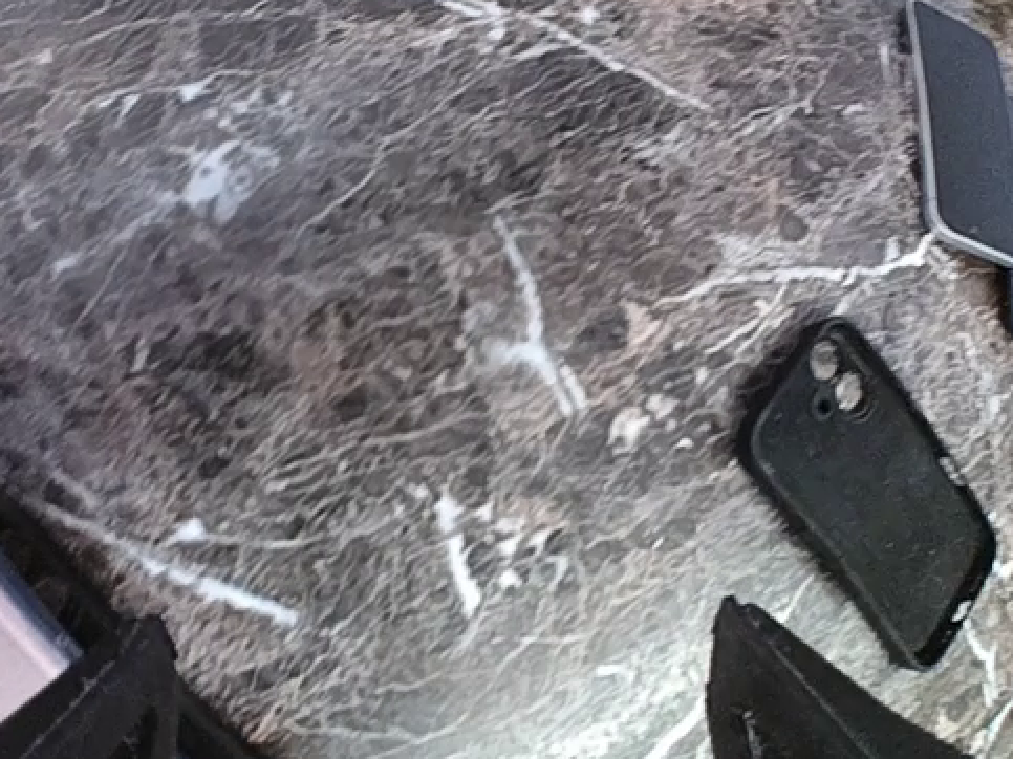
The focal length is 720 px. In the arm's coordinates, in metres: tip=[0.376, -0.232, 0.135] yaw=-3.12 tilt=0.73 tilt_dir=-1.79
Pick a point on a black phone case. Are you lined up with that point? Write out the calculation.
Black phone case: at (860, 479)
Where the gripper would land if lowered vertically: (360, 569)
Error right in the image ≈ 0.192 m
Error up in the image ≈ 0.016 m
Image right, in the arm's axes = (cos(yaw), sin(yaw)) = (cos(-3.12), sin(-3.12)) = (-1.000, -0.022)
Image up, in the arm's axes = (-sin(yaw), cos(yaw)) = (0.022, -1.000)
Move = error right × image right + error up × image up = 0.192 × (-1.000, -0.022) + 0.016 × (0.022, -1.000) = (-0.192, -0.020) m
Goal = tip + move = (0.376, -0.232) + (-0.192, -0.020) = (0.184, -0.252) m
Length of the move = √((-0.192)² + (-0.020)²) = 0.193 m
Lined up (within 0.02 m)? 0.193 ≥ 0.02, so no
